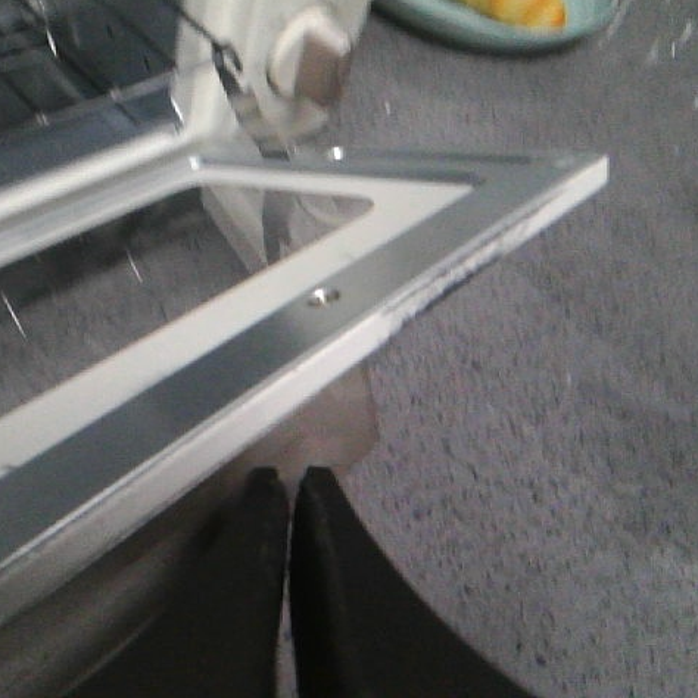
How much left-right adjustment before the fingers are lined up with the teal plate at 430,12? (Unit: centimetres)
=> Right 8.4 centimetres.
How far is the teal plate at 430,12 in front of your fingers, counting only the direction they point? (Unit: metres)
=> 0.350 metres.
